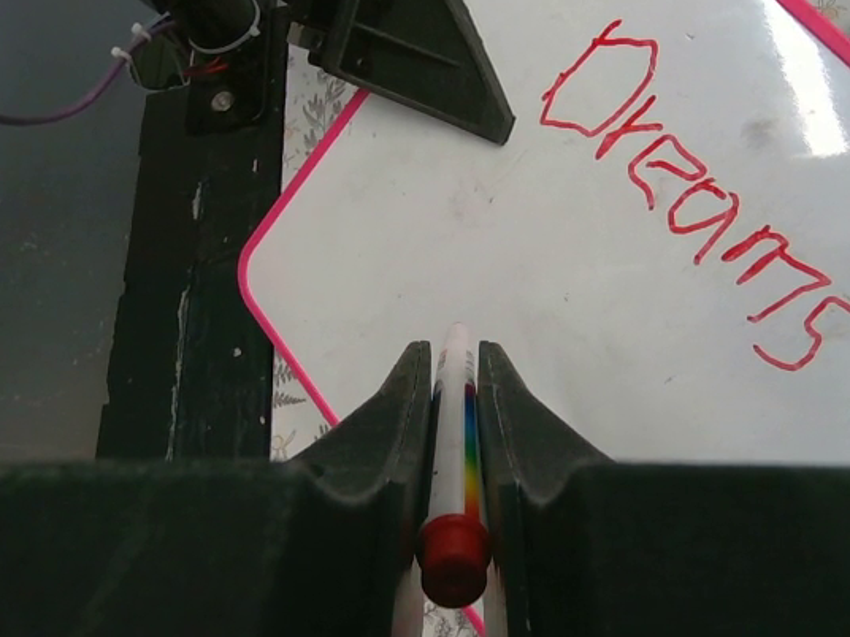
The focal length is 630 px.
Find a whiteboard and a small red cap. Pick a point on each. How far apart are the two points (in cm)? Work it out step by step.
Whiteboard: at (711, 244), depth ≈ 22.6 cm
Small red cap: at (454, 553), depth ≈ 8.0 cm
Gap across the image ≈ 10.3 cm
Depth gap = 22.6 − 8.0 = 14.6 cm
Distance = √(gap across the image² + depth gap²) = √(10.3² + 14.6²) = 17.9 cm
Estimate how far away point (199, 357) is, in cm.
42.1
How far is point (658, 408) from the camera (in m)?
0.24
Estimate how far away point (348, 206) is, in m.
0.30
